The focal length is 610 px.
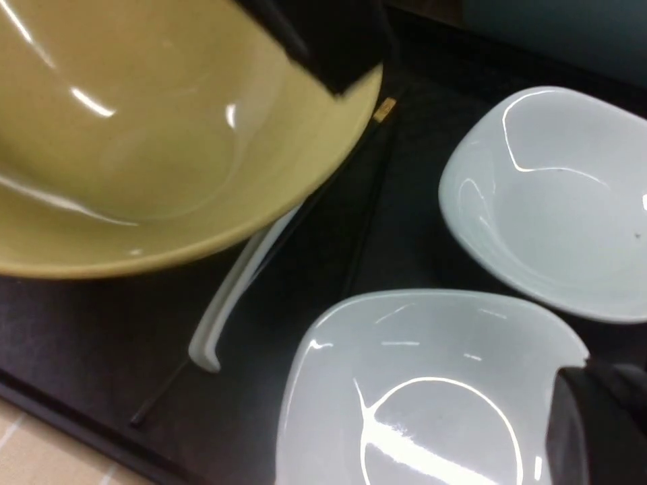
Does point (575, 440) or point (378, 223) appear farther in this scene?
point (378, 223)

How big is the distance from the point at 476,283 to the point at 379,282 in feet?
0.163

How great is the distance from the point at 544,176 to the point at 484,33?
118 mm

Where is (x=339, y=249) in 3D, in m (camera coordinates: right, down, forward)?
(0.008, 0.004, 0.319)

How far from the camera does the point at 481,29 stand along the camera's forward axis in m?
0.391

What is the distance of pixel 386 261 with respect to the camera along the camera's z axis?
0.313 meters

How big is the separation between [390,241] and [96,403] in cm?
15.8

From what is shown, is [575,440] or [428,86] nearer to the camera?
[575,440]

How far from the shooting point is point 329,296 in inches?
11.97

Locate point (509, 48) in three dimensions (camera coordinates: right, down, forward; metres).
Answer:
(0.118, -0.122, 0.381)

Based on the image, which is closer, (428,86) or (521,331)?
(521,331)

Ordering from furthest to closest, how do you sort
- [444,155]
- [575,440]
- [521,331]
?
[444,155] > [521,331] > [575,440]

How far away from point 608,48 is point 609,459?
1.071 feet

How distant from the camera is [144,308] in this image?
1.002ft

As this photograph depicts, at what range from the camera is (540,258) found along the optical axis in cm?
30.6

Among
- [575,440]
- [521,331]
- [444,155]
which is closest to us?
[575,440]

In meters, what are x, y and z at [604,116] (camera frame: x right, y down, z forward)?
(0.152, -0.069, 0.323)

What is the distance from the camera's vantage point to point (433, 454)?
10.02 inches

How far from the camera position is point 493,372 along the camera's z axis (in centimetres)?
26.6

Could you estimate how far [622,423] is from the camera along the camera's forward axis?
89mm

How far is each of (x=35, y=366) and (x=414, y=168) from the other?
0.215m

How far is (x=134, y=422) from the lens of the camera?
0.898ft

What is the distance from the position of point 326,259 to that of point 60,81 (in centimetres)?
15.0
